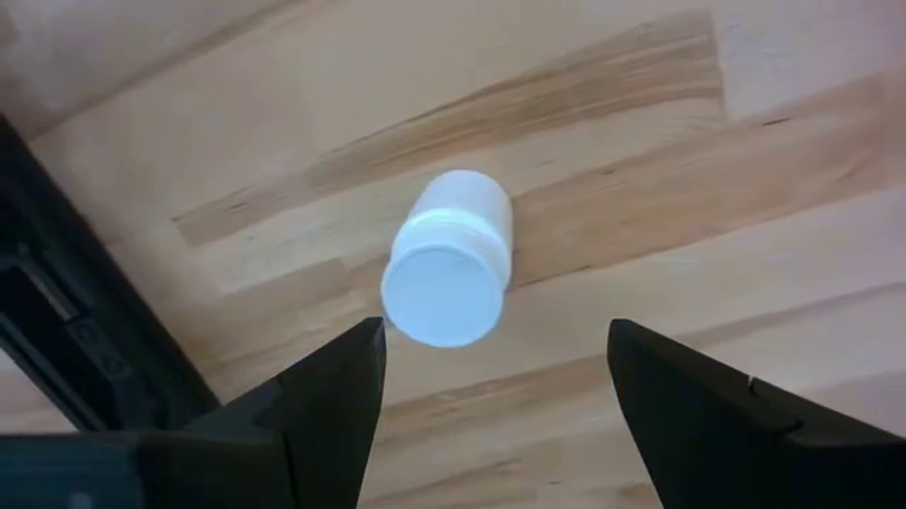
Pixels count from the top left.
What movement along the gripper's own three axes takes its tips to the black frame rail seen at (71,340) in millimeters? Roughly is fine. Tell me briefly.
Move 213mm to the left, 65mm down and 112mm forward.
